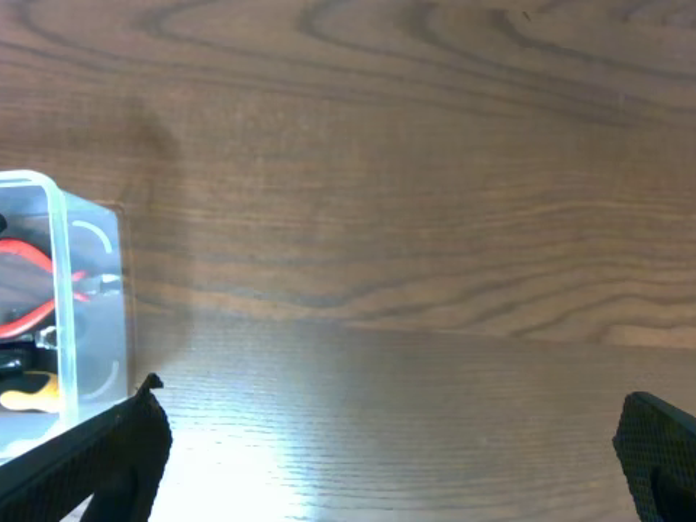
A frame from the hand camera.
Pixel (328, 396) appears at a camera distance of forty centimetres.
Pixel (628, 96) lies at roughly forty centimetres from the camera.
The camera's distance to pixel (164, 392) comes out to forty centimetres.
The depth at pixel (585, 26) is forty centimetres.
Pixel (471, 419) has a depth from the camera of thirty-nine centimetres.
The camera's distance to pixel (3, 113) comes out to forty-two centimetres.
The range from the camera to pixel (551, 93) is forty centimetres.
A straight line from pixel (471, 419) to pixel (628, 96) would be thirty-two centimetres long.
